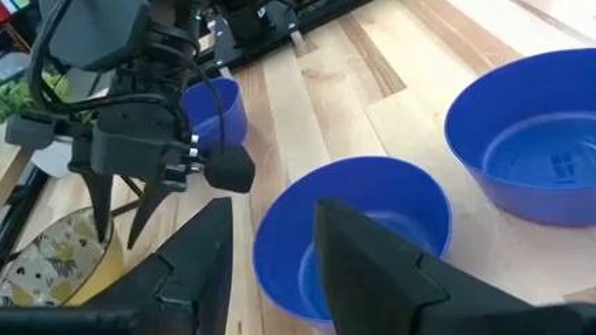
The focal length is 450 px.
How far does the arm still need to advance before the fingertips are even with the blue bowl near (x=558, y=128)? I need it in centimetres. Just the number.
19.4
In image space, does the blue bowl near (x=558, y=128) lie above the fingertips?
yes
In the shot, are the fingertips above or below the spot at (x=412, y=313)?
above
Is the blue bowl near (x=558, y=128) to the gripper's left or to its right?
right
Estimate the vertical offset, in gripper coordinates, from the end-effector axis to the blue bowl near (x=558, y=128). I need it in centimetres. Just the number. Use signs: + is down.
4.0
